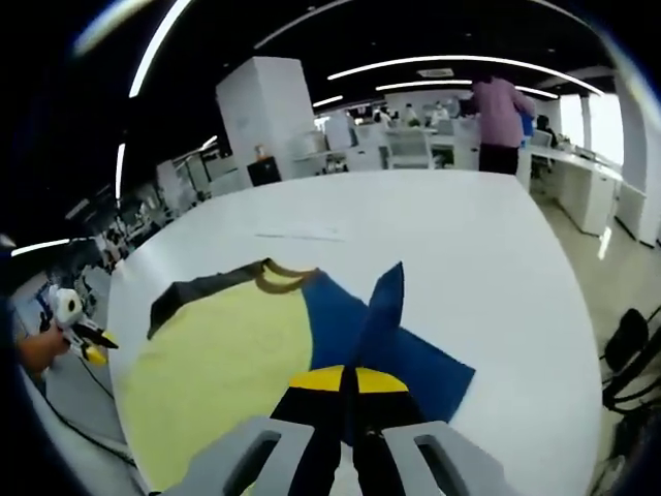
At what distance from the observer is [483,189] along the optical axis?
52.6cm

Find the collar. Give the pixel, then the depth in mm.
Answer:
[277,276], 374 mm

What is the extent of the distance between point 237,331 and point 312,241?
25.8 centimetres

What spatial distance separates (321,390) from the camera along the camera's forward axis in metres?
0.081

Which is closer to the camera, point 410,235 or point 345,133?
point 410,235

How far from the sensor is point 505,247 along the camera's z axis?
301mm

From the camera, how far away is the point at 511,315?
0.201 m

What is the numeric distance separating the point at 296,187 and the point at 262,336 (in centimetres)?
83.4

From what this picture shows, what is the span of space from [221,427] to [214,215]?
1.079m

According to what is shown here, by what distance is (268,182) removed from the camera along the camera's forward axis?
263.1 cm

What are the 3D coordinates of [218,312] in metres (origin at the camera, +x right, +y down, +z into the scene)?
(-0.198, 0.078, 0.308)

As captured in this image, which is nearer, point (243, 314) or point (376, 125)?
point (243, 314)

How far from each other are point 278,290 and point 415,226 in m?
0.292

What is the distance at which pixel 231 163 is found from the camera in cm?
315.5

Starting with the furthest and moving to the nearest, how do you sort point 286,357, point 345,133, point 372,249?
point 345,133 > point 372,249 > point 286,357

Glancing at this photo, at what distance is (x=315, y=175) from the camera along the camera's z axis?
306.1cm

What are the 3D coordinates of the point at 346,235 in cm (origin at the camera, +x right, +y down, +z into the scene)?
(1.0, -6.1, 45.6)

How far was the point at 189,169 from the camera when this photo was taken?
405.2cm
